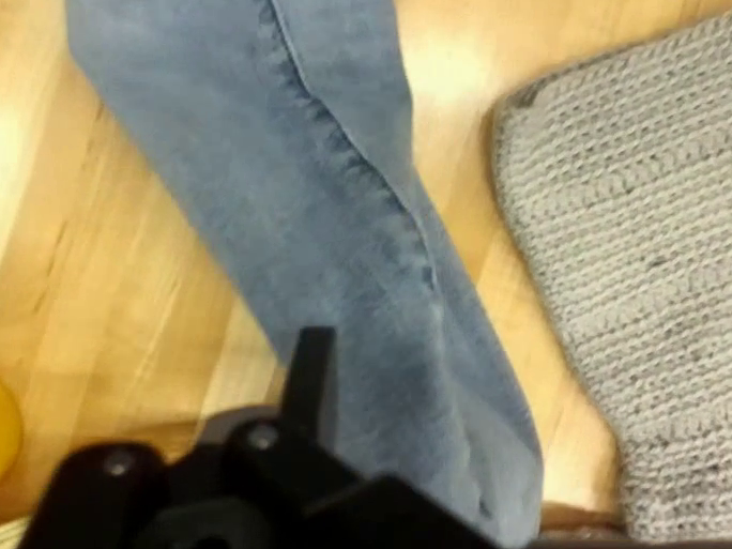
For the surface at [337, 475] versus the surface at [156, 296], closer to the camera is the surface at [337, 475].
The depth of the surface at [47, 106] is 36.8 cm.
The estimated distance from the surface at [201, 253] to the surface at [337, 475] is 27.7 cm.
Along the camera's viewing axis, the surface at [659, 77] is 35.0 cm out.
